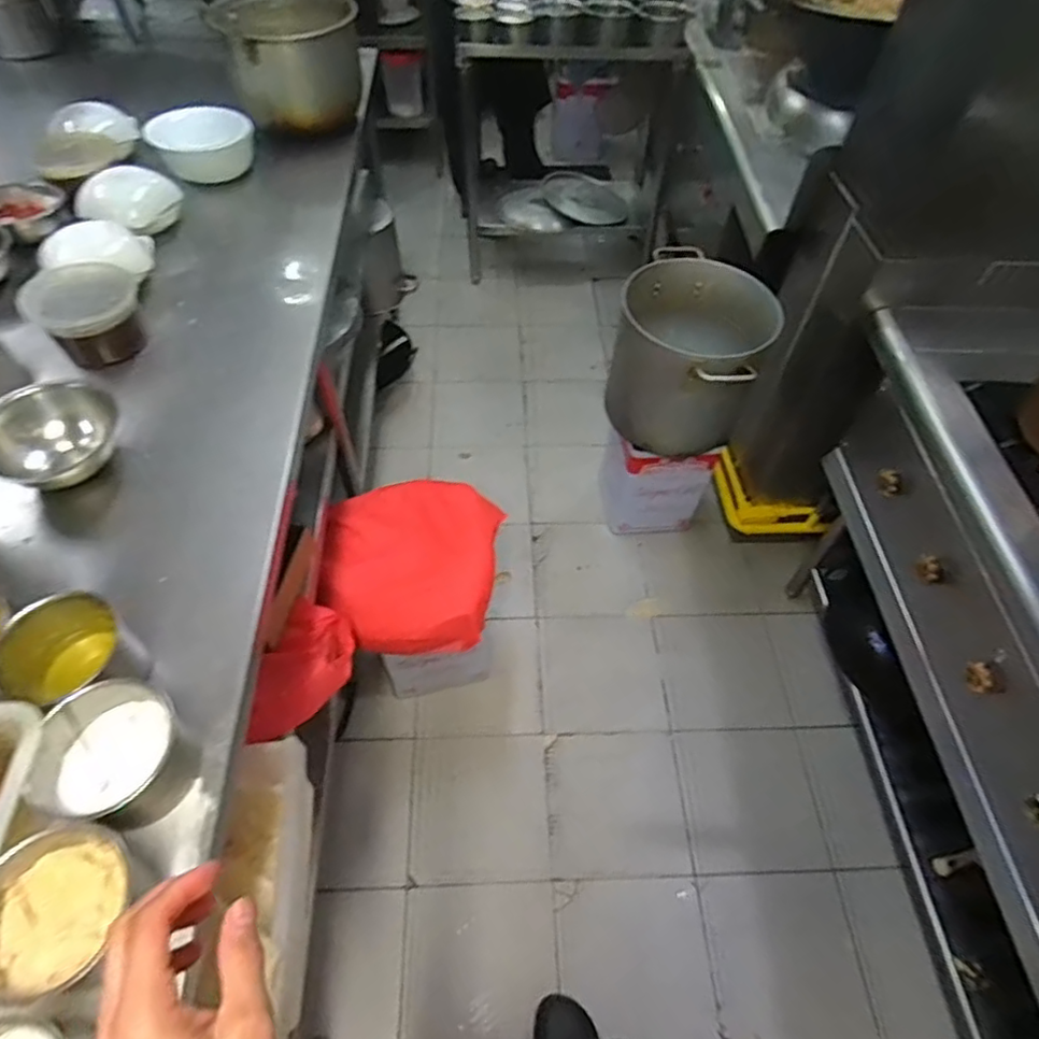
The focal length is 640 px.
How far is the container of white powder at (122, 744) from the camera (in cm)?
60.9
